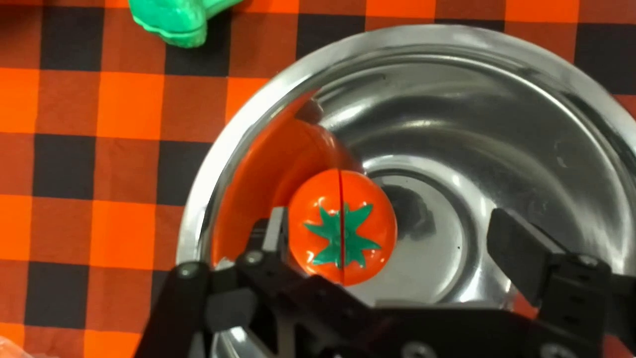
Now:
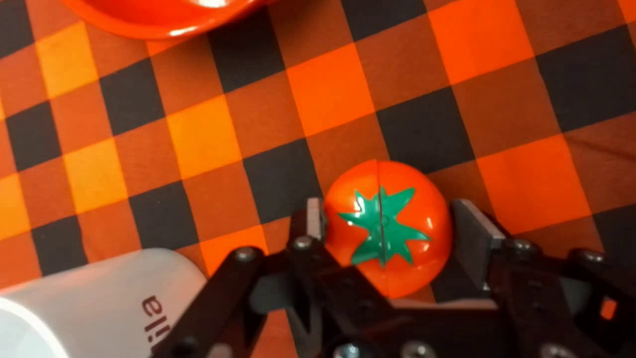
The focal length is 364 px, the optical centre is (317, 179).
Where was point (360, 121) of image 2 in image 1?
[21, 135]
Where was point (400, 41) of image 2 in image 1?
[74, 84]
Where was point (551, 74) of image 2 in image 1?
[167, 158]
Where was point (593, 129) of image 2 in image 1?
[178, 209]
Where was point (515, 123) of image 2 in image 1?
[130, 184]
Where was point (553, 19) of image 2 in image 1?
[183, 118]
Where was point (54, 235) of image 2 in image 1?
out of view
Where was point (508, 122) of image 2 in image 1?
[126, 181]
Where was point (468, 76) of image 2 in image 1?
[112, 134]
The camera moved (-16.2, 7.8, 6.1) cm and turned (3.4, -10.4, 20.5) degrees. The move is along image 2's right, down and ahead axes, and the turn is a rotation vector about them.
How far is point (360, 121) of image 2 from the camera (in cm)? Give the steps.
Same point in image 1: (21, 135)
Lens distortion: small
With the camera's turn undone = (21, 135) rotated by (-3.4, 10.4, -20.5) degrees = (122, 244)
Disparity in x = 122 - 360 = -238 px
Pixels from centre = 122 - 317 = -195 px
Depth = (focal length * move right - pixels from centre * move ahead) / disparity = (364 * (-16.2) - (-195) * 6.1) / (-238) = (-5896.8 - (-1189.5)) / (-238) = -4707.3 / (-238) = 19.8 cm
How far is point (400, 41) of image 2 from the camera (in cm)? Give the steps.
Same point in image 1: (74, 84)
Lens distortion: small
With the camera's turn undone = (74, 84) rotated by (-3.4, 10.4, -20.5) degrees = (148, 185)
Disparity in x = 148 - 400 = -252 px
Pixels from centre = 148 - 317 = -169 px
Depth = (focal length * move right - pixels from centre * move ahead) / disparity = (364 * (-16.2) - (-169) * 6.1) / (-252) = (-5896.8 - (-1030.9)) / (-252) = -4865.9 / (-252) = 19.3 cm
